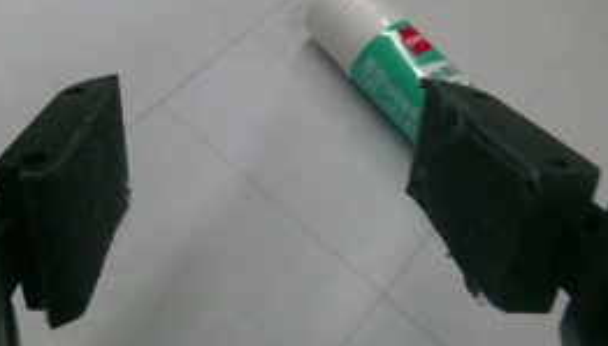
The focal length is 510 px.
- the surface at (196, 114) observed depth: 0.16 m
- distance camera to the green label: 0.16 m
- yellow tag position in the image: no yellow tag in view
